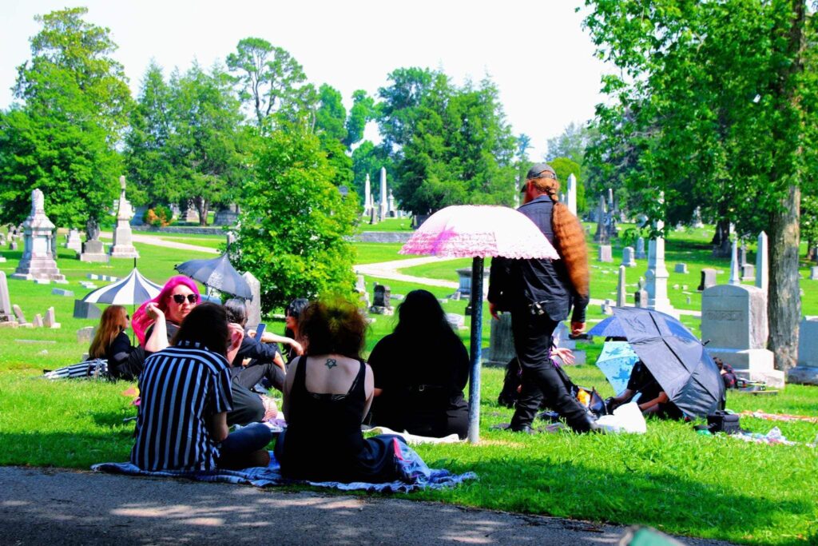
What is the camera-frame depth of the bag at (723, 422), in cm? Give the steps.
Edges: (706, 422), (739, 422)
Actual span across the line of sight ~ 29.5 cm
Span in the image = 739 - 706 = 33 px
Focal length ~ 920 px
Distance from the camera = focal length * actual span / span in the image = 920 * 29.5 / 33 = 822.4 cm
